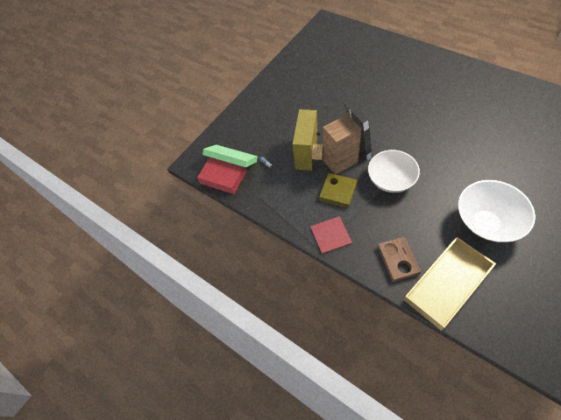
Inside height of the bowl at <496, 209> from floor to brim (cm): 7.0 cm
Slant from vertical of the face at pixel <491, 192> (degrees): 37 deg
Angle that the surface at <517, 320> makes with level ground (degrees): 0 deg
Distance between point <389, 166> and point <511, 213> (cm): 35.6 cm
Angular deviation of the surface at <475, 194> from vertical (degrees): 37 deg
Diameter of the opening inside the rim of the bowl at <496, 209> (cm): 17.9 cm
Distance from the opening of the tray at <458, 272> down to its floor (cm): 2.9 cm
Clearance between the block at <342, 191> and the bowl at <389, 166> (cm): 3.8 cm
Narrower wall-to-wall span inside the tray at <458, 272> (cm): 10.5 cm
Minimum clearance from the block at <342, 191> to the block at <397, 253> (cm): 14.5 cm
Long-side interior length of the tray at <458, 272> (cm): 21.7 cm
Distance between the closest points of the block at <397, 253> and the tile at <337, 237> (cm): 7.0 cm
